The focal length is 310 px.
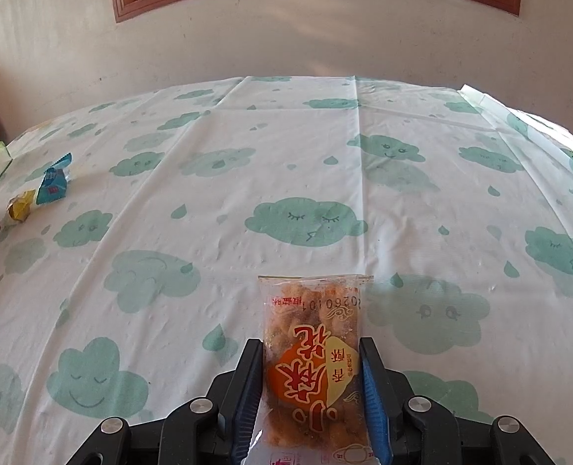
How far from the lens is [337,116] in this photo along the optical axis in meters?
0.308

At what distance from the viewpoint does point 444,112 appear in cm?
32.5

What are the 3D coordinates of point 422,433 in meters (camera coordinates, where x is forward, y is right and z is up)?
(0.059, 0.034, -0.050)

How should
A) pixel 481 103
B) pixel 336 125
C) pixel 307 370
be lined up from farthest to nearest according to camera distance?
pixel 481 103
pixel 336 125
pixel 307 370

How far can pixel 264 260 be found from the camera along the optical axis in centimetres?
16.7

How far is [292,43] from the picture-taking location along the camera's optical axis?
95.4cm

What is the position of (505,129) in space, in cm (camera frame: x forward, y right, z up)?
(29.7, 27.0, 14.1)

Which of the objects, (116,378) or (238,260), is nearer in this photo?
(116,378)

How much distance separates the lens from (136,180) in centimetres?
25.0

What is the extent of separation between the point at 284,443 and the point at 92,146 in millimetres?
413

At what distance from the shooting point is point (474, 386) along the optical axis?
0.103m

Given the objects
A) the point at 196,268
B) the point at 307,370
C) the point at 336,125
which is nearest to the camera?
the point at 307,370

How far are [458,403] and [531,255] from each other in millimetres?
120

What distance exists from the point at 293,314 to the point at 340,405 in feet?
0.134

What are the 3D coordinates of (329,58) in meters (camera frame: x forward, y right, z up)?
(0.963, 0.141, 0.634)

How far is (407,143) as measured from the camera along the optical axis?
0.852ft

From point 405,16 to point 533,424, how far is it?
3.693 feet

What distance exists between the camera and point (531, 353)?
0.353 feet

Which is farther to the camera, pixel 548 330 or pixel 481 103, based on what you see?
pixel 481 103

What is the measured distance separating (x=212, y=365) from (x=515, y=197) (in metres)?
0.251

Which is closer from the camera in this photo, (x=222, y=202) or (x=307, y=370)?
(x=307, y=370)

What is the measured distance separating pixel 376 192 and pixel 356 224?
0.039 meters

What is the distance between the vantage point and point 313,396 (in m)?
0.097
